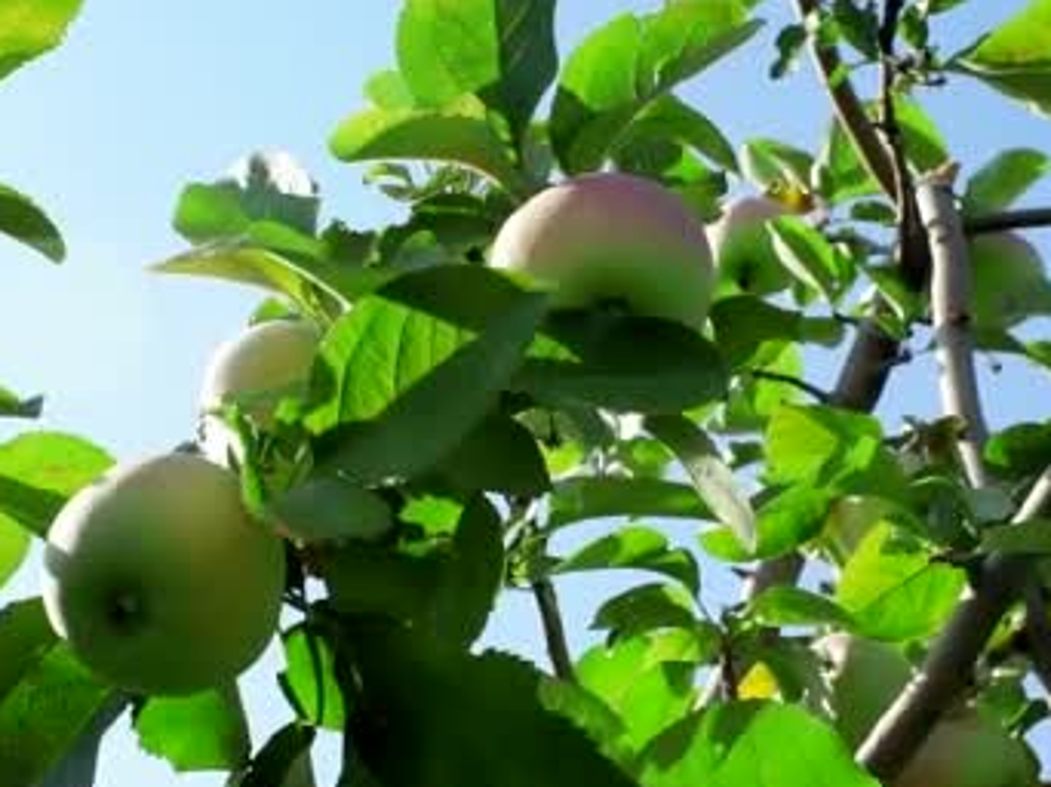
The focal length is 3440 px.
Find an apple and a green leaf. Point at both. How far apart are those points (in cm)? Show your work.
Apple: pixel (164, 576), depth ≈ 91.2 cm
Green leaf: pixel (487, 767), depth ≈ 92.3 cm
Difference across the image ≈ 10.0 cm
Depth difference = 92.3 - 91.2 = 1.1 cm
Total distance = sqrt(difference across the image^2 + depth difference^2) = sqrt(10.0^2 + 1.1^2) = 10.1 cm
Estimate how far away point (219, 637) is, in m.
0.935
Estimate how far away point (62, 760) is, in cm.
100.2
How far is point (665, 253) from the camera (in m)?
1.032
